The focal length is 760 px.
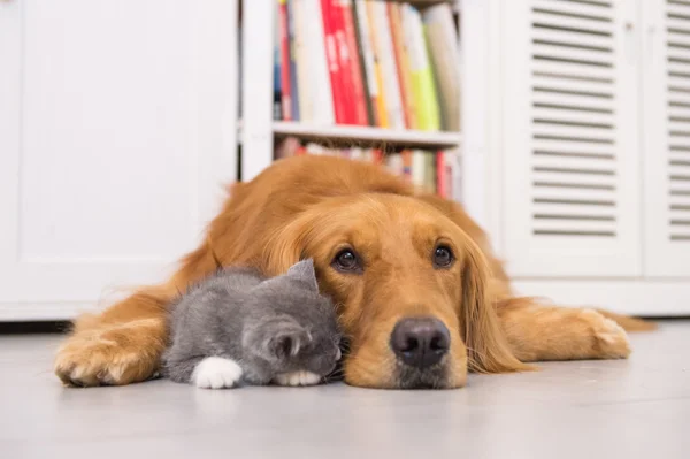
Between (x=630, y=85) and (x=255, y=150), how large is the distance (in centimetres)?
176

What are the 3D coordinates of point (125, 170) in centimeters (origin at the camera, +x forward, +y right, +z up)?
(281, -81, 22)

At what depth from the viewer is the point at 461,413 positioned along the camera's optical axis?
3.70ft

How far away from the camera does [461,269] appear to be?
5.66 ft

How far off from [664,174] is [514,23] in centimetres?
100

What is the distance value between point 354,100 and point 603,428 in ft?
6.92

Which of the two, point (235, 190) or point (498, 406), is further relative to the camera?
point (235, 190)

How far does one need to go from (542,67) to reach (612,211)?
0.72 metres

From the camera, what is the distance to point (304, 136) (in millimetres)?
3039

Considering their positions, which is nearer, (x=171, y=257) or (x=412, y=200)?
(x=412, y=200)

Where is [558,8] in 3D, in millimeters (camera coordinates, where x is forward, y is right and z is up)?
(3287, 918, 950)

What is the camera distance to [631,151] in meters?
3.43

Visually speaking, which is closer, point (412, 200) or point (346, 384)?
point (346, 384)

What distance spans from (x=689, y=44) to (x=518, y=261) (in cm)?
137

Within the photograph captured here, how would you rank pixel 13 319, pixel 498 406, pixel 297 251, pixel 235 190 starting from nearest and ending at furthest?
pixel 498 406
pixel 297 251
pixel 235 190
pixel 13 319

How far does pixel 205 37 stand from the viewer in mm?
2869

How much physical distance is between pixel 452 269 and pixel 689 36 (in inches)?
100

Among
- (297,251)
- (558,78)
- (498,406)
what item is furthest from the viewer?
(558,78)

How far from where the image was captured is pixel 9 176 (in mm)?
2730

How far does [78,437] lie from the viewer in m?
0.97

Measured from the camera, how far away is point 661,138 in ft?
11.4

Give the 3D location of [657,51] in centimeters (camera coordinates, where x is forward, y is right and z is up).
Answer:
(347, 142, 81)

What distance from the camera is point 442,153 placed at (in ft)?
10.2
